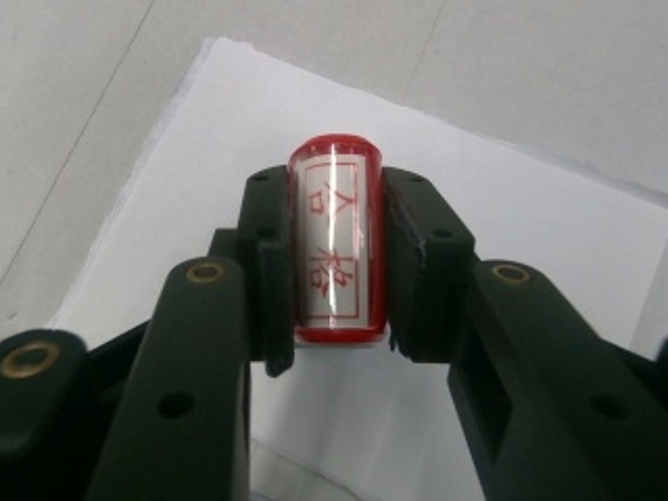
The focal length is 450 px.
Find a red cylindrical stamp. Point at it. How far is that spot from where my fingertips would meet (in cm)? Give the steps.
Where the fingertips would meet: pixel (322, 231), depth ≈ 10.8 cm
Red cylindrical stamp: pixel (335, 241), depth ≈ 10.3 cm
Ahead = object depth - fingertip depth = 10.3 - 10.8 = -0.5 cm
Right of the fingertips ≈ 0.3 cm
Down from the fingertips ≈ 0.2 cm
Total distance = sqrt(ahead^2 + right^2 + down^2) = sqrt((-0.5)^2 + 0.3^2 + 0.2^2) = 0.6 cm
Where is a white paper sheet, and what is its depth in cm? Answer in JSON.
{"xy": [529, 209], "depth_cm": 13.4}
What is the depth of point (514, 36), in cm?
14.5
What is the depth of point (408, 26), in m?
0.15
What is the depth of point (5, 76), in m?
0.15
